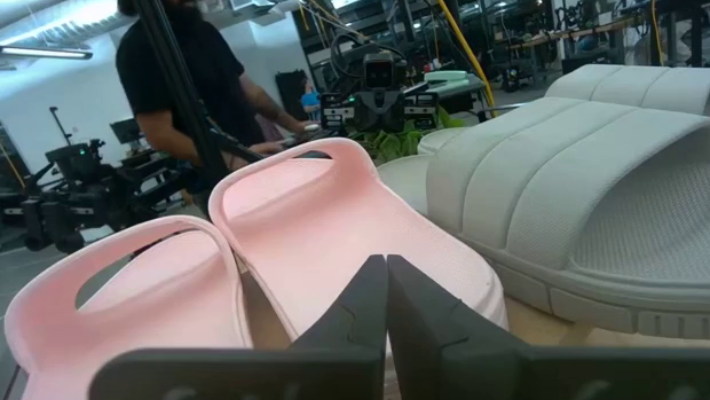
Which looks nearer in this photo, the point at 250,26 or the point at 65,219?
the point at 65,219

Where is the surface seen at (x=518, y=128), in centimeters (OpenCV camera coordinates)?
(7.3, -3.2, 16.5)

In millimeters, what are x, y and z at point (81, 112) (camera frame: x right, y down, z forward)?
(-2876, -917, 3854)

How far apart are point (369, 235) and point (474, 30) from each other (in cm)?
417.8

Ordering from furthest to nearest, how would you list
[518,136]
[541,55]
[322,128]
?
[541,55] > [322,128] > [518,136]

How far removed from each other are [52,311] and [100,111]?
4.645 meters

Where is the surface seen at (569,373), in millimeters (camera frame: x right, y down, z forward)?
(21, 17, 35)

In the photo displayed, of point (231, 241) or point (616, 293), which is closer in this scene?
point (616, 293)

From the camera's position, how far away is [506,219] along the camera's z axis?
139mm

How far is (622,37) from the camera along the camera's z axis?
3.422 meters

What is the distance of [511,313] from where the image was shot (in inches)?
5.67

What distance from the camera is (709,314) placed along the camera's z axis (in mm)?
104

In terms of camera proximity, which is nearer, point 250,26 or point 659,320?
point 659,320

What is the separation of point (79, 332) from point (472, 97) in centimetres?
103.4

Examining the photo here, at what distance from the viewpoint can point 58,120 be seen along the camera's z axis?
3805 mm

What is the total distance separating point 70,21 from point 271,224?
474.7cm

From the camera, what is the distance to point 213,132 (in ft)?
2.461

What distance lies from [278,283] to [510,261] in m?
0.099

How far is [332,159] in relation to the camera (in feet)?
0.745

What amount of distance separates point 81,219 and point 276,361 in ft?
2.952

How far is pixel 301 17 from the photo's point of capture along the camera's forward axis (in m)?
3.986

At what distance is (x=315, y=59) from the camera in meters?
4.072

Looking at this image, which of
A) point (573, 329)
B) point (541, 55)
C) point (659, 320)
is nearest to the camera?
point (659, 320)
